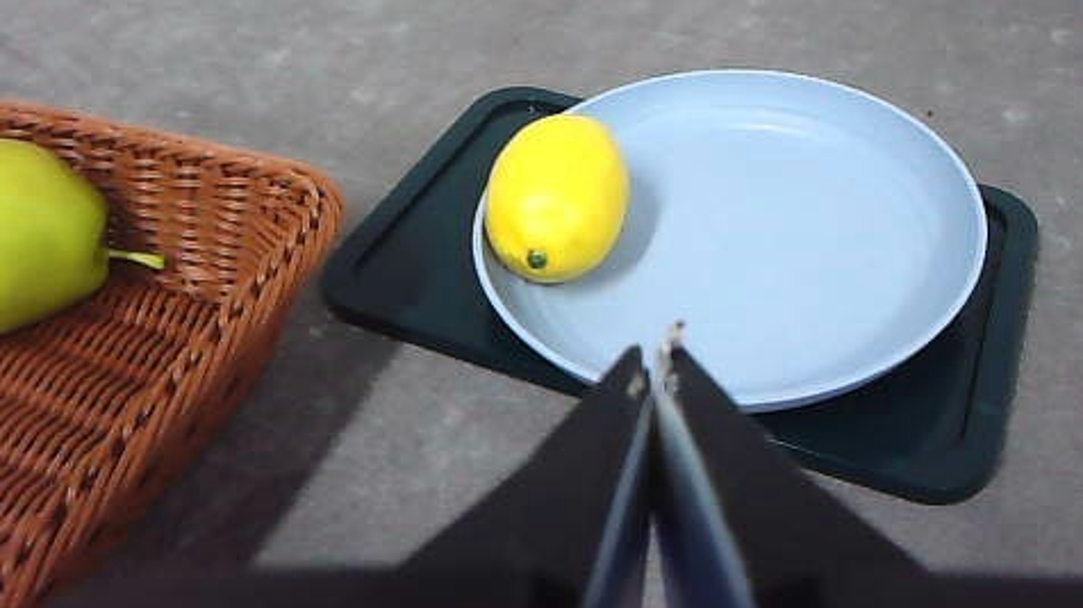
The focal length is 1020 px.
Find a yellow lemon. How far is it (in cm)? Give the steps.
Location: (556, 196)
Endpoints: (556, 114), (556, 283)
Size in the image = 283 - 114 = 169 px
Physical size ~ 6.7 cm
Depth = focal length * physical size / size in the image = 1020 * 6.7 / 169 = 40.4 cm
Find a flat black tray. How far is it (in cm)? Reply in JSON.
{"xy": [943, 431], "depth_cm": 35.1}
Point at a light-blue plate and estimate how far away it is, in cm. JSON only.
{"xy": [820, 224], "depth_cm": 42.4}
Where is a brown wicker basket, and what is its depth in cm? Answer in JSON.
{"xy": [183, 292], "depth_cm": 40.5}
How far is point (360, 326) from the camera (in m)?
0.403
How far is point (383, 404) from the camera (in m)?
0.374
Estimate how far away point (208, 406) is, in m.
0.331
